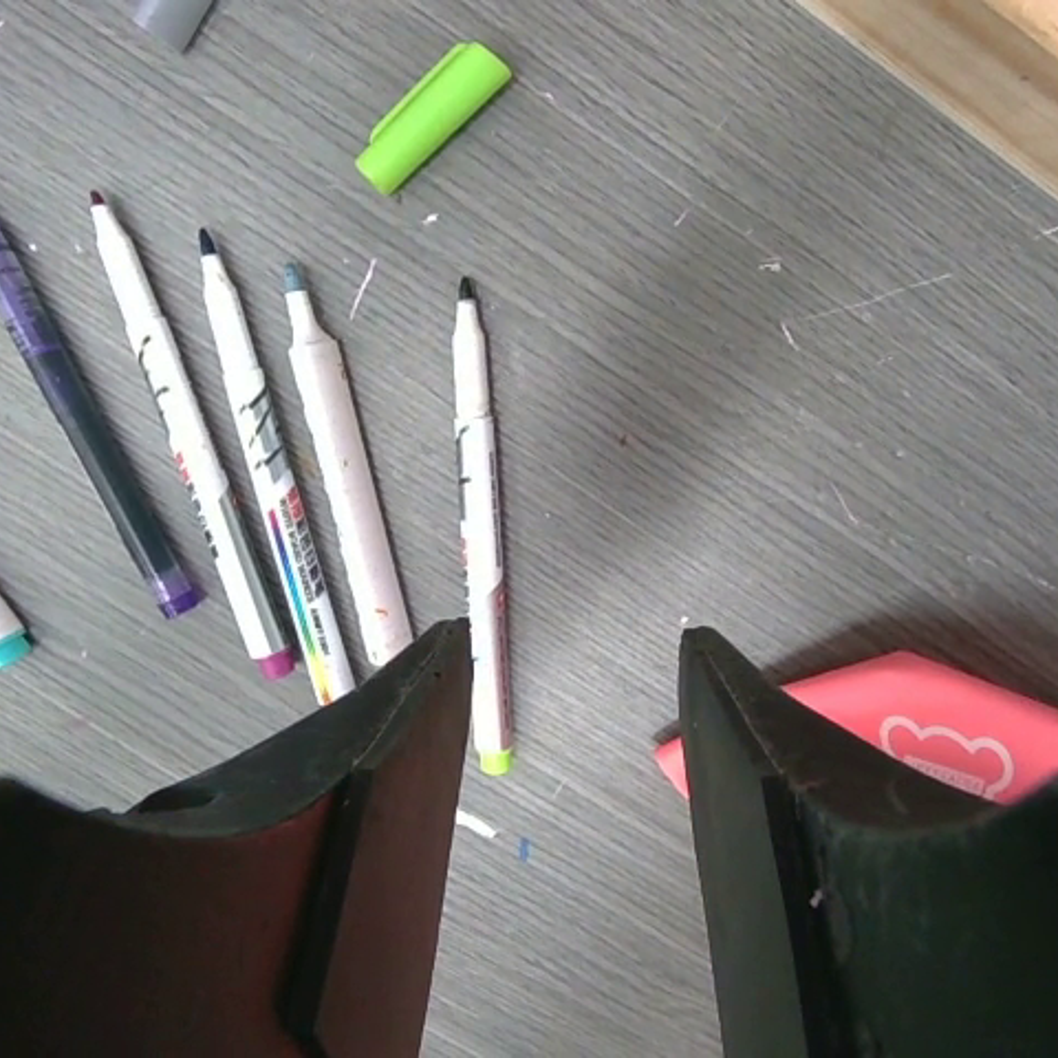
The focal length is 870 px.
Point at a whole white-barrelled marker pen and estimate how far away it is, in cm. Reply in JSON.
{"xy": [477, 463], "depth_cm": 22.5}
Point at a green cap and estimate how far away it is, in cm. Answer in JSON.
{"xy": [461, 82], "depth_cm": 20.1}
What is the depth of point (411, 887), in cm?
9.9
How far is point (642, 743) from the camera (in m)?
0.251
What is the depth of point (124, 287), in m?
0.215
